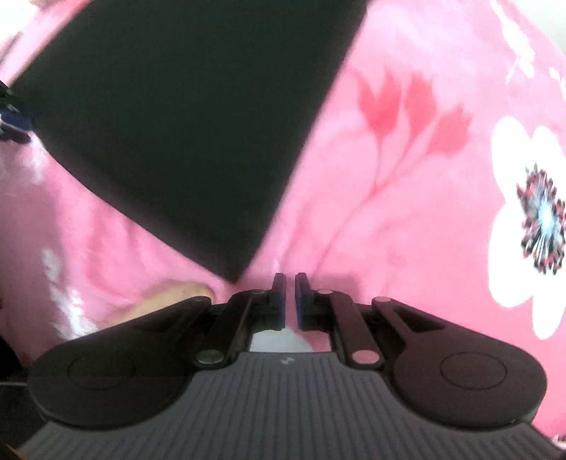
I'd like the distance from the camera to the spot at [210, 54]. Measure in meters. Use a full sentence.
From where the picture was taken, the spot at [210, 54] is about 0.216 meters away.

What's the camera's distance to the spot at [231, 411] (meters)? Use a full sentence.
The z-distance from the camera to the spot at [231, 411] is 0.041 meters.

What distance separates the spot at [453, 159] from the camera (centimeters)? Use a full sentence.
The estimated depth of the spot at [453, 159] from the camera is 21.2 centimeters.

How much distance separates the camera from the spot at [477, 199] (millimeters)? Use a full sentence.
Looking through the camera, the spot at [477, 199] is about 208 millimeters away.

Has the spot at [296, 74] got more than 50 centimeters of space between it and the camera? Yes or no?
no

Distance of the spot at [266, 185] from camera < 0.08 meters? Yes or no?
no

